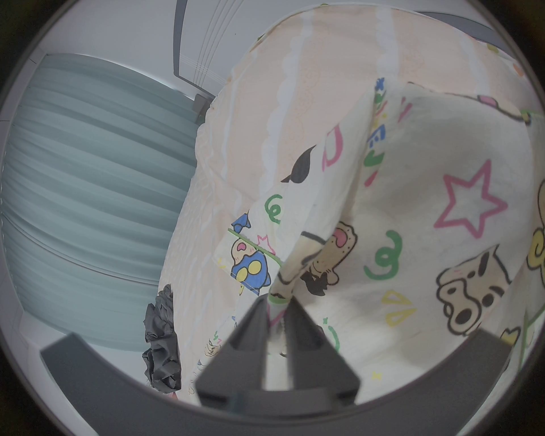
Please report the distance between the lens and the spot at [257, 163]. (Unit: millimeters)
From the viewpoint of this photo, the spot at [257, 163] is 116mm away.

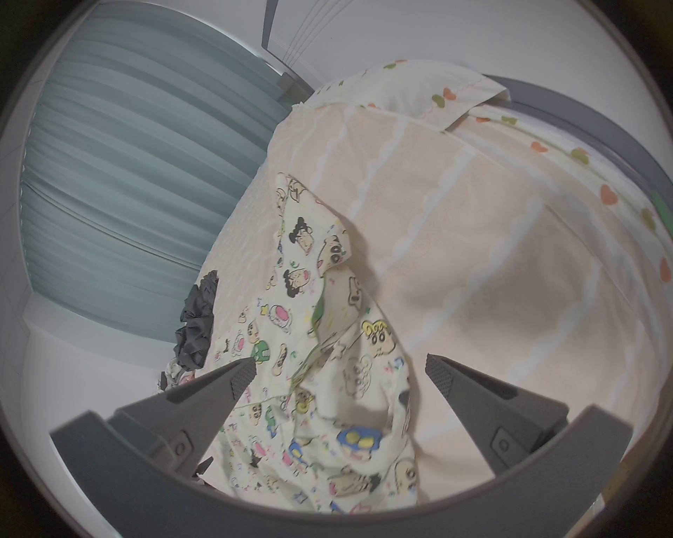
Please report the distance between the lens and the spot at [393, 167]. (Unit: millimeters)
From the viewpoint of this photo, the spot at [393, 167] is 173mm away.

